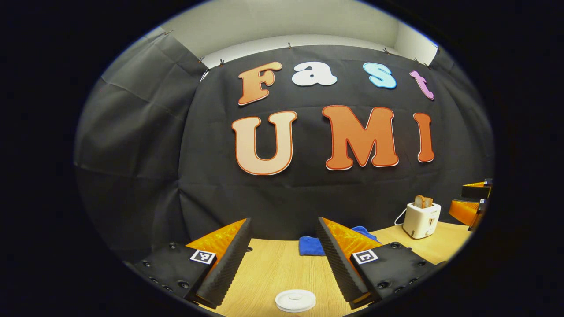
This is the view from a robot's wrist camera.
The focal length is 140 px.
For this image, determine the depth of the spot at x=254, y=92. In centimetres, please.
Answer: 64.8 cm
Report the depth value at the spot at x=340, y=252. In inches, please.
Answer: 2.8 in
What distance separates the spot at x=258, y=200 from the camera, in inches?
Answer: 24.0 in
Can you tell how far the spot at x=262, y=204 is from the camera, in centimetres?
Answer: 60.8 cm
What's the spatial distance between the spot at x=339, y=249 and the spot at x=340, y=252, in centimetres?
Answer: 0.4 cm
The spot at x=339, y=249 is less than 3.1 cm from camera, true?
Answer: no
